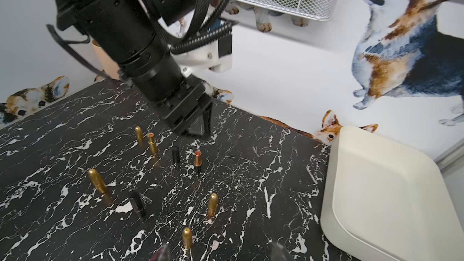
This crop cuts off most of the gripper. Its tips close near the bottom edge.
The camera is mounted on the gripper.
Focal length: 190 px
From the fingertips, the distance to the gold cap near (93, 173) comes to 40.8 centimetres.
